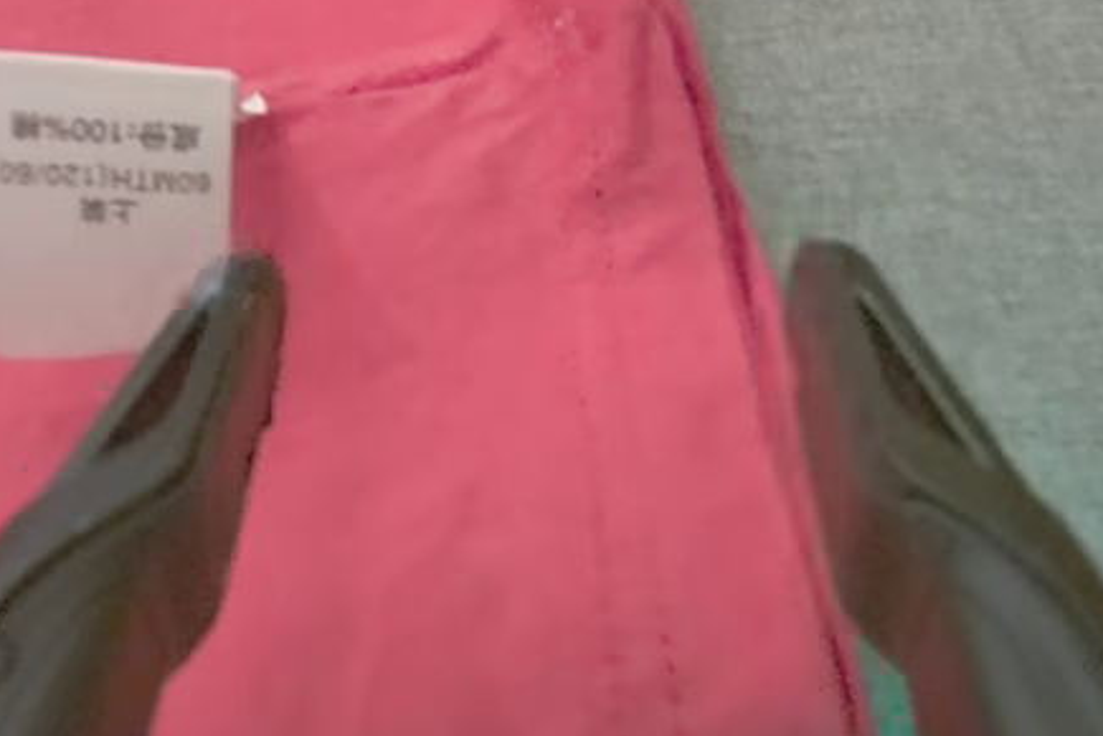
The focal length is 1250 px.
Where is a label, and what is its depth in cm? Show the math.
Location: (102, 133)
Edge pixels: (92, 355), (104, 58)
Size in the image = √((104 - 92)² + (355 - 58)²) = 297 px
Real size ≈ 3.2 cm
Distance from the camera = focal length × real size / size in the image = 1250 × 3.2 / 297 = 13.5 cm
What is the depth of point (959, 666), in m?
0.07
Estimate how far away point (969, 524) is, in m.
0.08
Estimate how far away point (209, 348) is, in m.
0.09
